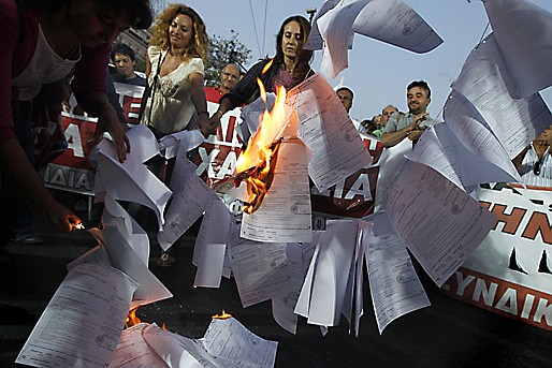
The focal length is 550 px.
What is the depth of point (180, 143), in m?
1.537
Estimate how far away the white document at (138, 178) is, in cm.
132.8
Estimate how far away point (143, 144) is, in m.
1.438
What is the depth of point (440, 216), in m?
1.216
